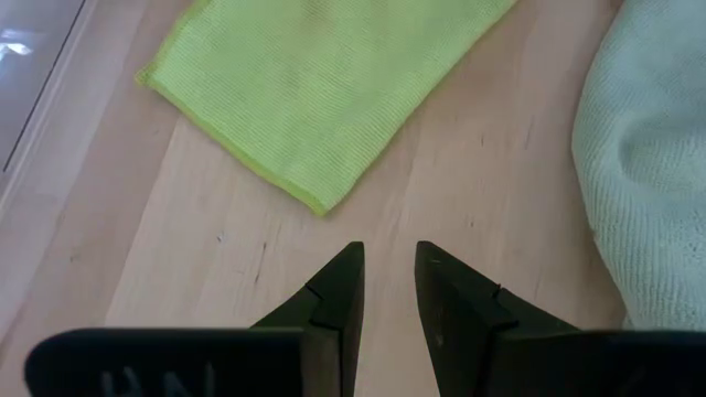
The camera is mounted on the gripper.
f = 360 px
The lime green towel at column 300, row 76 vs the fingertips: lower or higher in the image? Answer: In the image, the lime green towel at column 300, row 76 appears higher than the fingertips.
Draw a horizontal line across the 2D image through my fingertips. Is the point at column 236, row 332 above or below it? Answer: In the 2D image, the point at column 236, row 332 is below the fingertips.
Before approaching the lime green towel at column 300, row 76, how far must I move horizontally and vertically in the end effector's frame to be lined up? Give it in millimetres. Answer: To center the lime green towel at column 300, row 76 on the tool axis, the gripper moves 44 millimetres left and 53 millimetres up.
